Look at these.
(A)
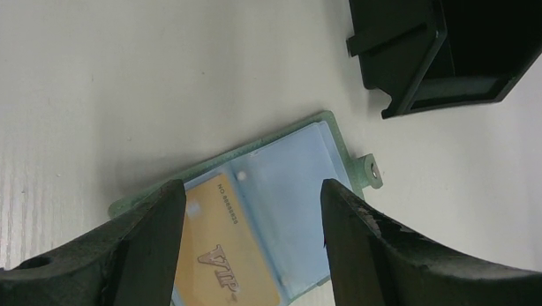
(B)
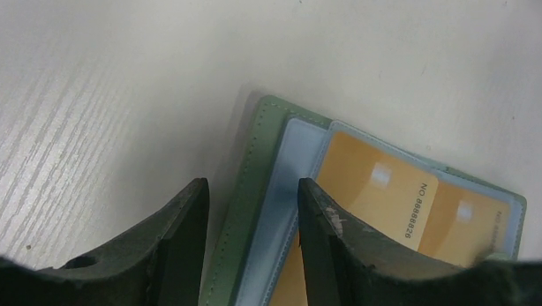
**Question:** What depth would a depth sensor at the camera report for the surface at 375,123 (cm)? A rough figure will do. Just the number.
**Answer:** 18

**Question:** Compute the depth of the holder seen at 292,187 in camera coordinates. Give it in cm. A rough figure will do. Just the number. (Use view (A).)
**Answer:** 24

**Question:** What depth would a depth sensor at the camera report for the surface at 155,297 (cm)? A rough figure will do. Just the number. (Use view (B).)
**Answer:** 7

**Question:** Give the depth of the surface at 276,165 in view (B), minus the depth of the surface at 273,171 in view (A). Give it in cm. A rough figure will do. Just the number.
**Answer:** -8

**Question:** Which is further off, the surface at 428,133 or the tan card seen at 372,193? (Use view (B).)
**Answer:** surface at 428,133

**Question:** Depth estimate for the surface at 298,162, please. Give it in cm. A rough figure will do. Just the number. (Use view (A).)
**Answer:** 24

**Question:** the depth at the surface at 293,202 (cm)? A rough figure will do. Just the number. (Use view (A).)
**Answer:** 24

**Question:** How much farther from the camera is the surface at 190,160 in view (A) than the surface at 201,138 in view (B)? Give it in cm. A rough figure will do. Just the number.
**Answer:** 7

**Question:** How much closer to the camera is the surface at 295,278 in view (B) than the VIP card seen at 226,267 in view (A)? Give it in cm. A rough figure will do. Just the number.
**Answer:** 6

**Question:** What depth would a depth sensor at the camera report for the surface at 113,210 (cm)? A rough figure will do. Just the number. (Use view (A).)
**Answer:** 20

